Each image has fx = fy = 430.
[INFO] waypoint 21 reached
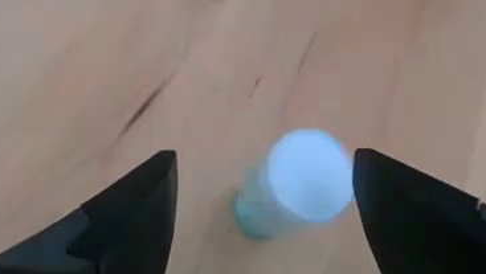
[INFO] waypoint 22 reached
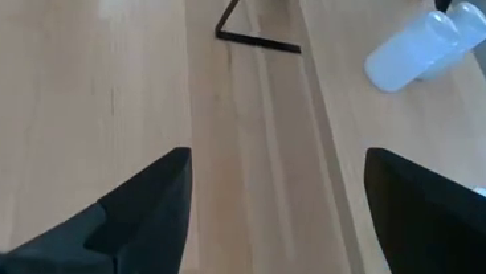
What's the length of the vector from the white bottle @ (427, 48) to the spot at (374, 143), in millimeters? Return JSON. {"value_mm": 73}
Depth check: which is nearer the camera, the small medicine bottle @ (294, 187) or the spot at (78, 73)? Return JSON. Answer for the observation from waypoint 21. {"value": "small medicine bottle @ (294, 187)"}
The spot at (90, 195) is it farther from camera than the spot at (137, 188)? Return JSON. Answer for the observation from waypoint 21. {"value": true}
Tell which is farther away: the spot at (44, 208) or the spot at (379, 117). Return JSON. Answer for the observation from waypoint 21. {"value": "spot at (379, 117)"}
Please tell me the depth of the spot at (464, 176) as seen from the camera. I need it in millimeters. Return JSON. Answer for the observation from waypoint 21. {"value_mm": 206}
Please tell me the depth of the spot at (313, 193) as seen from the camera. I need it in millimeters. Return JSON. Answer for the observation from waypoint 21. {"value_mm": 125}
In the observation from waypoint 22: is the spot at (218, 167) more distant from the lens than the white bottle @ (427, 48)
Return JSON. {"value": true}
